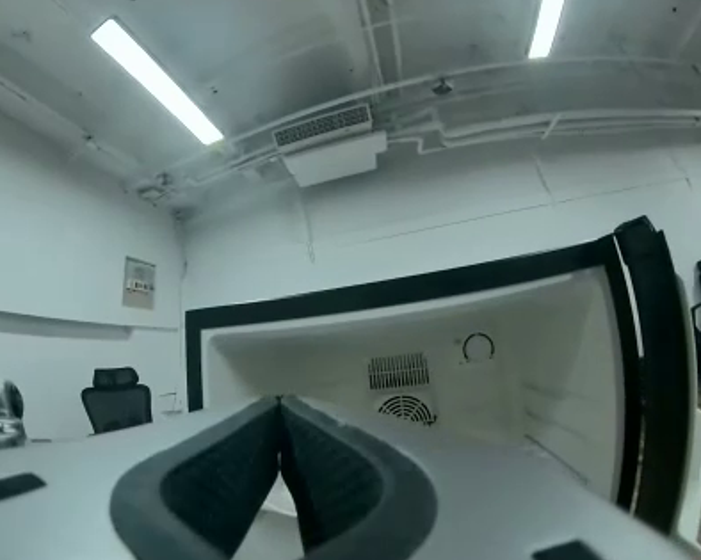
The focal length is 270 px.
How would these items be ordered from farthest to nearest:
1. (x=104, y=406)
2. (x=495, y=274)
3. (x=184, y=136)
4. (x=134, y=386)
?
(x=184, y=136) > (x=134, y=386) > (x=104, y=406) > (x=495, y=274)

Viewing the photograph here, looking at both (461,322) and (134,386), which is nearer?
(461,322)

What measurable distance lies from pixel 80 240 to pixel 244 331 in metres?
2.573

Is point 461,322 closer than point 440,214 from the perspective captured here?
Yes

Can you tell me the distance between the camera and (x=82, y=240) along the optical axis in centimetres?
156.0

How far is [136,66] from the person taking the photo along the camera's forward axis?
0.922 meters

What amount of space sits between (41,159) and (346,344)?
9.102ft

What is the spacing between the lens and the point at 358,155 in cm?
235.0

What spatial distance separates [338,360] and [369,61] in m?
2.497

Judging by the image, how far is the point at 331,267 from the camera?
8.702 ft

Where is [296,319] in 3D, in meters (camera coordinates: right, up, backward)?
(-0.043, -0.032, -0.214)

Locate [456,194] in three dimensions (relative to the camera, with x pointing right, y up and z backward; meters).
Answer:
(1.066, 0.821, -2.607)

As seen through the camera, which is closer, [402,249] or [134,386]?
[134,386]

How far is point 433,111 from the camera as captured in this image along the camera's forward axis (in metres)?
2.162

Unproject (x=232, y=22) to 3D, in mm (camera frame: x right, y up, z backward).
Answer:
(-715, 1838, -1298)

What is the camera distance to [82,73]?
1.017 metres

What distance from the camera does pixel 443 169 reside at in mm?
2659

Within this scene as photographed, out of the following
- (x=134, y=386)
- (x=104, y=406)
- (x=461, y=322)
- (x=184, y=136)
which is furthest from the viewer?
(x=184, y=136)

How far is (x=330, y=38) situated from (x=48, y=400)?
3568mm

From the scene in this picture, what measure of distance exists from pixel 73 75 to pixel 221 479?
2659 mm

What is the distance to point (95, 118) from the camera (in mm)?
1357

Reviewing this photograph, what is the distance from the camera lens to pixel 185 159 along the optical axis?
6.511 ft

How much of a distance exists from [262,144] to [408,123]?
4.723 feet
